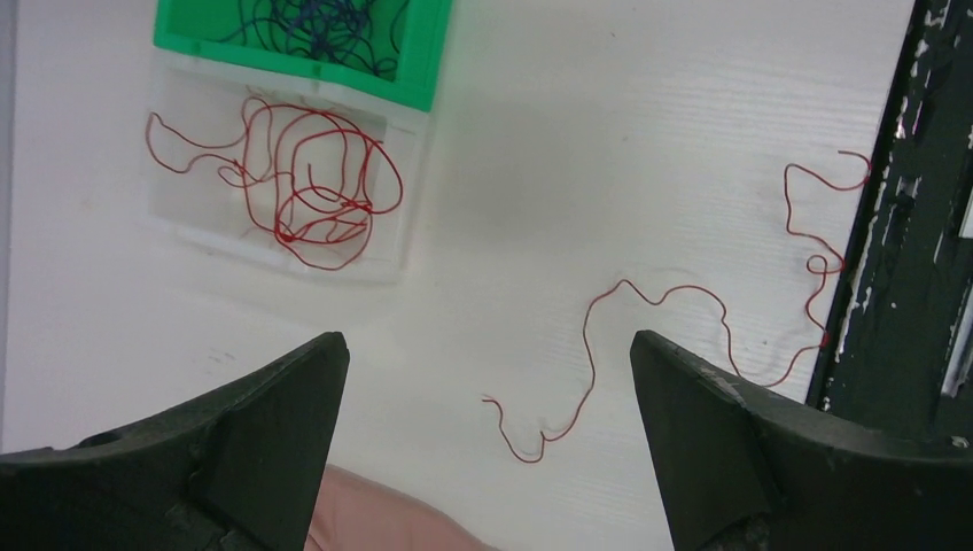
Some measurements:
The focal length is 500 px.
(1) How far are the gripper fingertips from the green tray at (194, 22) (inches)? Tell me briefly.
Solution: 13.2 in away.
(2) How far is the pink garment at (366, 519) beyond where the jaws currently end, along the gripper axis (inches)? Tell me briefly.
Solution: Around 0.8 in to go.
(3) Sideways move to line up with the pink garment at (366, 519), please. Measure in inches. Tell me briefly.
Solution: Estimate: 3.9 in left.
